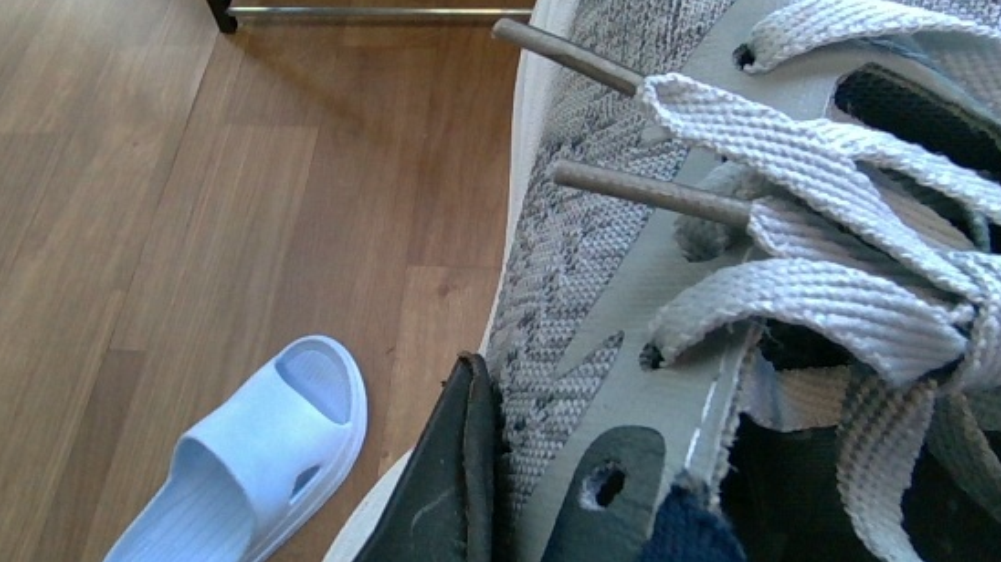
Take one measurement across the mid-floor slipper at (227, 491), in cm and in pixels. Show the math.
Physical span ≈ 10.4 cm
Edges: (179, 443), (279, 544)
Span in pixels = √((279 − 179)² + (544 − 443)²) = 142 px
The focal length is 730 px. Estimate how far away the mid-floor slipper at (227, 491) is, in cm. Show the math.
Depth = focal length × physical span ÷ span in pixels = 730 × 10.4 ÷ 142 = 53.5 cm
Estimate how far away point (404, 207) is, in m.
0.674
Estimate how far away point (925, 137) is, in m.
0.082
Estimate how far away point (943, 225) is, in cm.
7.2
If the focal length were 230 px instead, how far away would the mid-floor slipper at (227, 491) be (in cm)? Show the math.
Depth = focal length × physical span ÷ span in pixels = 230 × 10.4 ÷ 142 = 16.8 cm
